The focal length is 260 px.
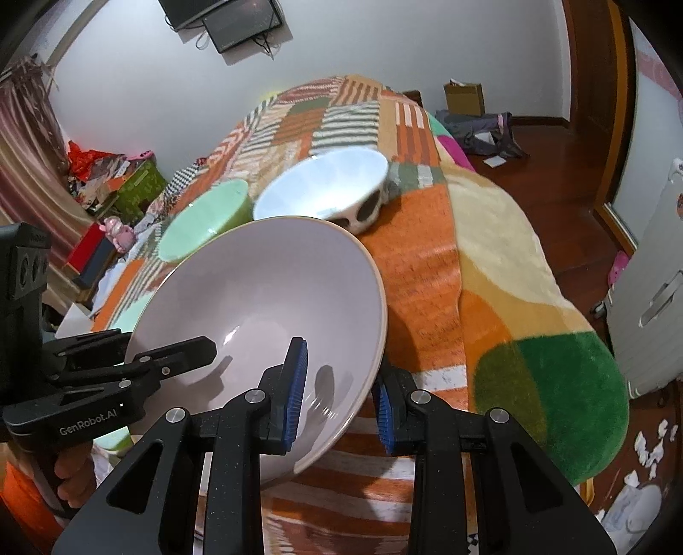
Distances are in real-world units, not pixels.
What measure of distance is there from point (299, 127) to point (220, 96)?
1231 millimetres

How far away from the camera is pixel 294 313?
16.1 centimetres

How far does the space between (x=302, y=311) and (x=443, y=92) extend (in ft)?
5.72

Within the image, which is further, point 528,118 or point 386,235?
point 528,118

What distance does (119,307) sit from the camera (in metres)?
0.35

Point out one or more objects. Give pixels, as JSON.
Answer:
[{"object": "dark flat screen", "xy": [230, 21]}, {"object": "plain white wall", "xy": [363, 38]}]

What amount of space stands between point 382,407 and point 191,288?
0.14m

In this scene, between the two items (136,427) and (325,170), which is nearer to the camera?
(136,427)

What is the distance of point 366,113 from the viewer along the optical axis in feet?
1.46

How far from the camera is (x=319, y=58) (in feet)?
3.53

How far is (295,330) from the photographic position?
0.515ft

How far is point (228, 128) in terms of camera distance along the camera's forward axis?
4.547 feet

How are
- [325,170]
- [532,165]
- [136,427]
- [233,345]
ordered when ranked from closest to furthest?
[136,427] < [233,345] < [325,170] < [532,165]

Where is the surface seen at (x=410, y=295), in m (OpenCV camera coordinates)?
(0.049, 0.007, 0.164)

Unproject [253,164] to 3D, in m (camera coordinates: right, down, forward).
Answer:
(-0.163, -0.244, 0.483)

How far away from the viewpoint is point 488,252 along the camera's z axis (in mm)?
164

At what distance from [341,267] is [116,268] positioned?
1.10 metres

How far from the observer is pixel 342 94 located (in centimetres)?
56.3
